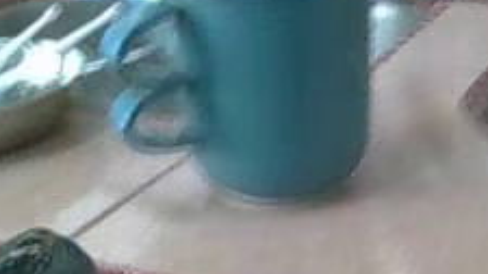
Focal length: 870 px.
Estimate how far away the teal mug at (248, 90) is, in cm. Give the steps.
True size ≈ 10.0 cm
Edge pixels: (112, 109), (367, 74)
Apparent size = sqrt((367 - 112)^2 + (109 - 74)^2) = 257 px
Distance from the camera = focal length * true size / apparent size = 870 * 10.0 / 257 = 33.9 cm
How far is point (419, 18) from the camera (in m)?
0.642
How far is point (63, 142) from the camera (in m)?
0.445
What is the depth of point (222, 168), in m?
0.352
